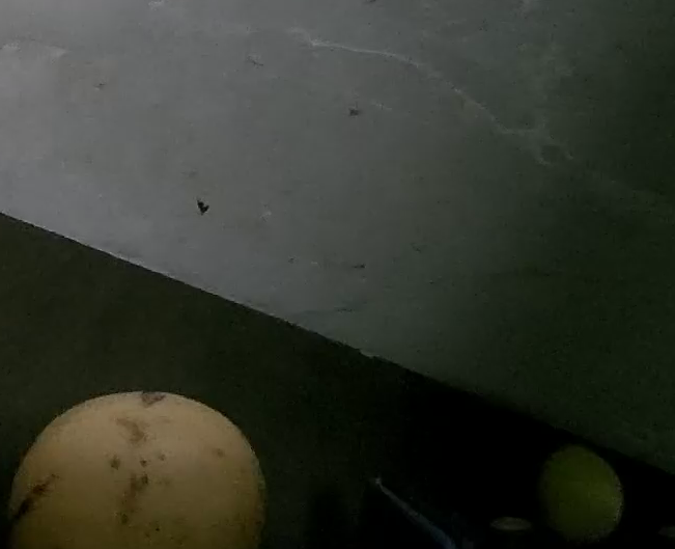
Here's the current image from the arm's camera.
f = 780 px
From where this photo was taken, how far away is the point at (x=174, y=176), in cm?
around 20.6 centimeters
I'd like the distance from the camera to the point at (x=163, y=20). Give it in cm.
around 17.7 centimeters
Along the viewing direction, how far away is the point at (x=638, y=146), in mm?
around 179 millimeters
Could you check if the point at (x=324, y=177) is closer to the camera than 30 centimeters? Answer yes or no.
yes
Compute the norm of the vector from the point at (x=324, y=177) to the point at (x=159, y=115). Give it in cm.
around 4.6 centimeters
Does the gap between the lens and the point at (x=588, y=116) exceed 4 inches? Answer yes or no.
yes
